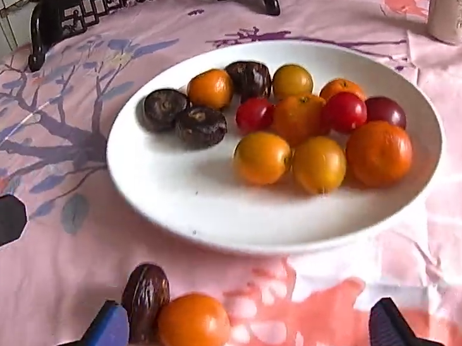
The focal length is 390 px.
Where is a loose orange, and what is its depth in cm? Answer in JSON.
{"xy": [194, 324], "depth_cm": 18.7}
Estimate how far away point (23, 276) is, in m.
0.248
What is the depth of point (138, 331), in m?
0.191
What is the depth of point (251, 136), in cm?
26.3
